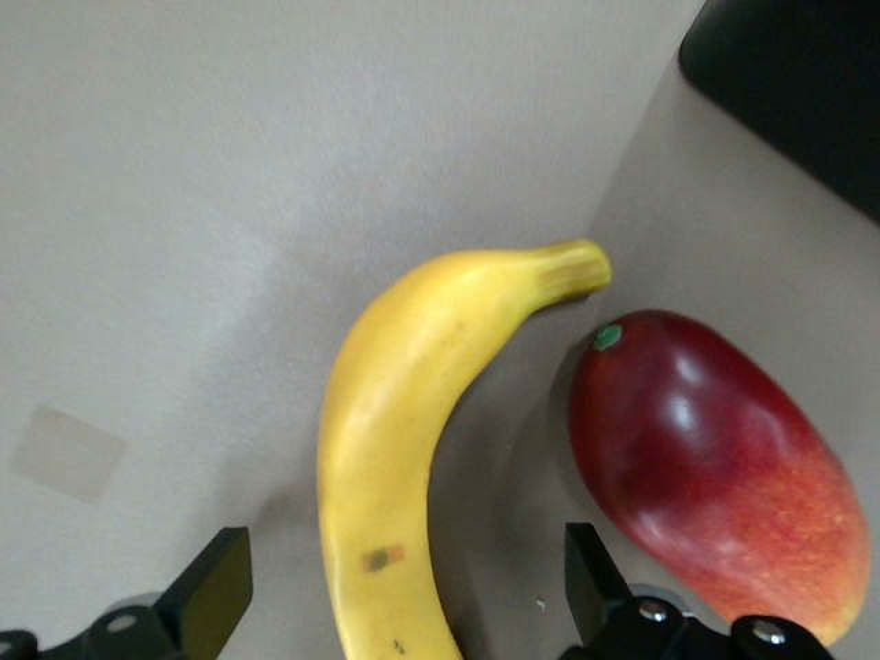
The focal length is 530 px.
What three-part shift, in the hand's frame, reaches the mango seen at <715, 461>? Right: 8.1 cm / up: 3.2 cm / back: 2.4 cm
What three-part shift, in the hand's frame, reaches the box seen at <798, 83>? Right: 11.5 cm / up: 13.7 cm / forward: 0.4 cm
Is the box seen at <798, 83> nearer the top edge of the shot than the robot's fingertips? Yes
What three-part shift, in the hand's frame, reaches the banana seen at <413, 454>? Right: 0.2 cm / up: 3.1 cm / back: 1.6 cm
